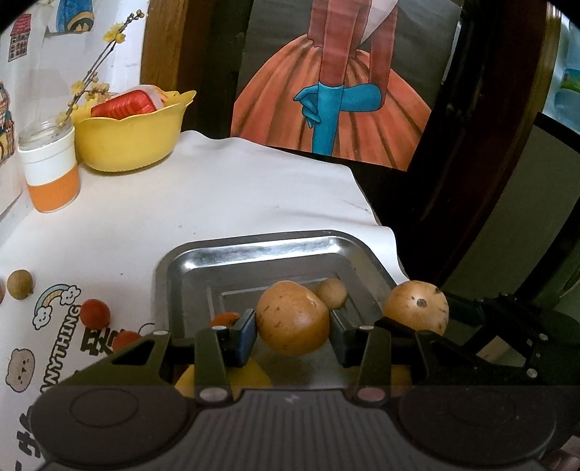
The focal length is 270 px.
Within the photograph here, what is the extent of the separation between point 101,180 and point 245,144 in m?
0.27

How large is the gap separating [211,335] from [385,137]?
0.82 metres

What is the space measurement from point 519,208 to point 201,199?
72.8cm

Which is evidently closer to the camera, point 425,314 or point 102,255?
point 425,314

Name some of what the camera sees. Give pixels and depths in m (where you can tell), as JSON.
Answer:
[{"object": "yellow bowl", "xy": [131, 139], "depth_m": 0.278}, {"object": "orange-and-white jar", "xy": [50, 170]}, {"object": "steel tray", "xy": [253, 250], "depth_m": 0.250}, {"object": "tan round fruit", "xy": [293, 318], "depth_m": 0.135}, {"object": "small brown fruit", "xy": [332, 292], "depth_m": 0.211}, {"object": "small orange fruit", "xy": [225, 319]}]

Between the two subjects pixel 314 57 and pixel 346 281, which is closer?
pixel 346 281

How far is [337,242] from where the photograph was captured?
0.28 metres

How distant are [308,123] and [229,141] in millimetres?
320

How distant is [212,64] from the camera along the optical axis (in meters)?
0.55

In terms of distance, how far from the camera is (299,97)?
2.109 ft

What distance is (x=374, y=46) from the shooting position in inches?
21.66

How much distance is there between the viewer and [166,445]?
0.122ft

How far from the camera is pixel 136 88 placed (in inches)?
10.35

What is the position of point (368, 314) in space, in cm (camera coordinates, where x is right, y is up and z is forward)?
(6.6, -5.4, 22.2)

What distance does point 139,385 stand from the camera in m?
0.06

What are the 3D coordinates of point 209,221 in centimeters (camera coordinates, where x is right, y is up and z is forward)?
(-9.2, 3.3, 28.8)

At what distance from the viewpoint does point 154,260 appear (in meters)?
0.23

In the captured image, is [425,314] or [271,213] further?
[271,213]
